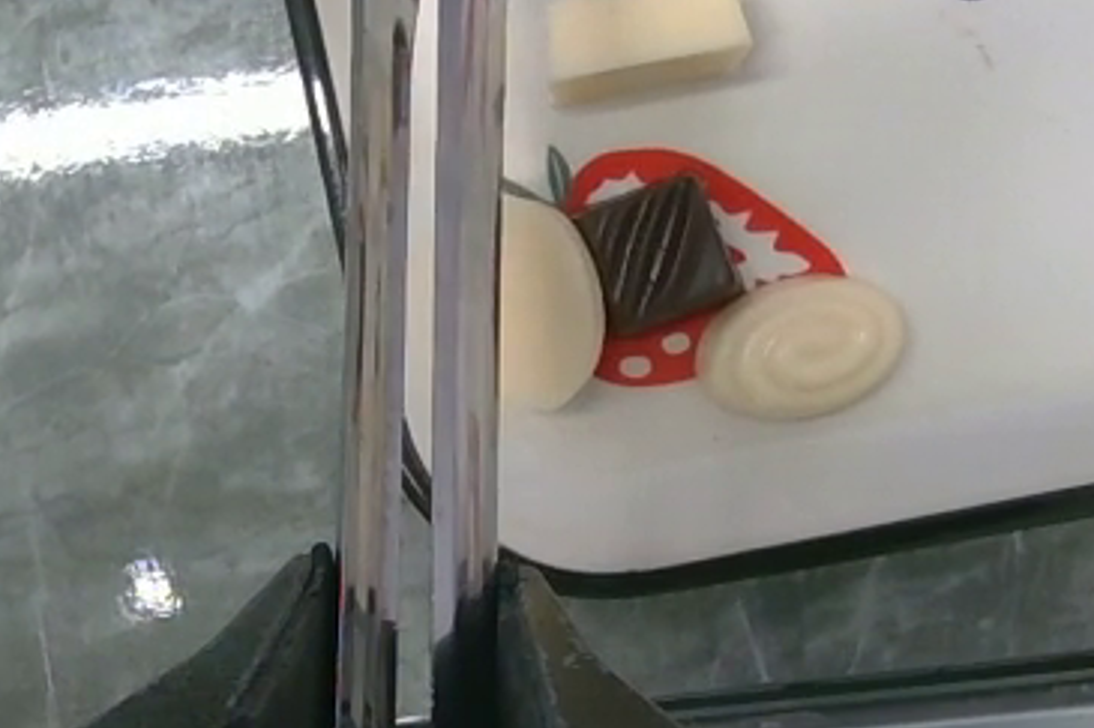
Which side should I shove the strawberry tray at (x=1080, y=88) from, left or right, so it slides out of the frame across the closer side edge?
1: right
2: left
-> 2: left
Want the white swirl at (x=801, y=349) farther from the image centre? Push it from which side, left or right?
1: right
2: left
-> 2: left
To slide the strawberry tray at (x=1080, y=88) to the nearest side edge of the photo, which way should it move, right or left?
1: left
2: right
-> 2: right
